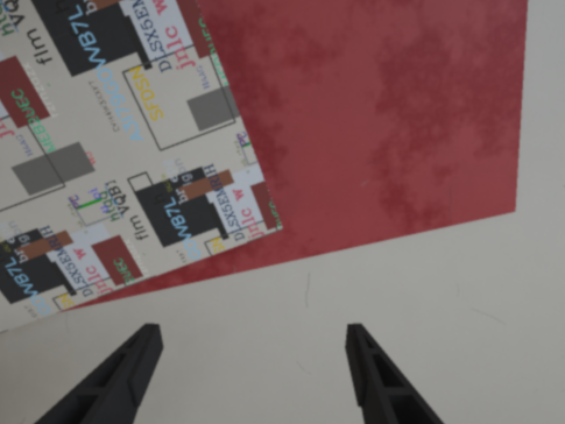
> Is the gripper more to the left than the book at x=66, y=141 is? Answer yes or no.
No
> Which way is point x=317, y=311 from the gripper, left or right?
Right for point x=317, y=311.
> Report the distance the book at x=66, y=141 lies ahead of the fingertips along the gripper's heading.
5.0 cm from the fingertips.
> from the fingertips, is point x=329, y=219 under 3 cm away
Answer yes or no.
No
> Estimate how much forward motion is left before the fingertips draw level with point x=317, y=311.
About 6.4 cm along the axis.
